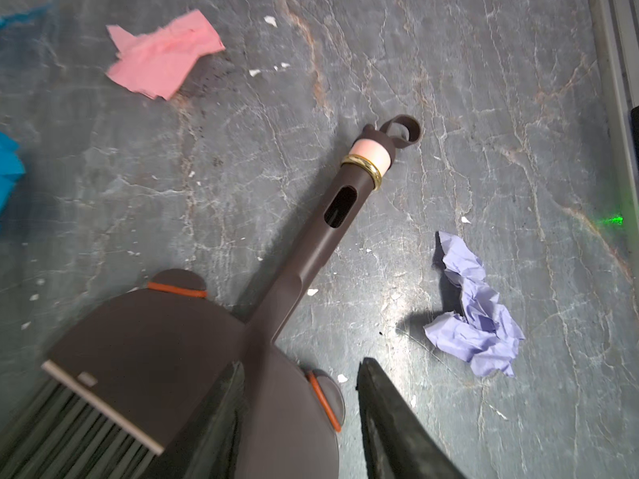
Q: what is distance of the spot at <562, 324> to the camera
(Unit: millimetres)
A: Depth: 210 millimetres.
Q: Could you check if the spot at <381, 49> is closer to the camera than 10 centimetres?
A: no
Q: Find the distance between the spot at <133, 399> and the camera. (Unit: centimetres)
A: 12.5 centimetres.
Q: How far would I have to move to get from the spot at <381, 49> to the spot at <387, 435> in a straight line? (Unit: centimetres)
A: They're about 24.5 centimetres apart.
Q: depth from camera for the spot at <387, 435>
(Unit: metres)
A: 0.065 metres, roughly.
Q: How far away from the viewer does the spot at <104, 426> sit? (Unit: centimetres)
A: 12.5 centimetres from the camera.
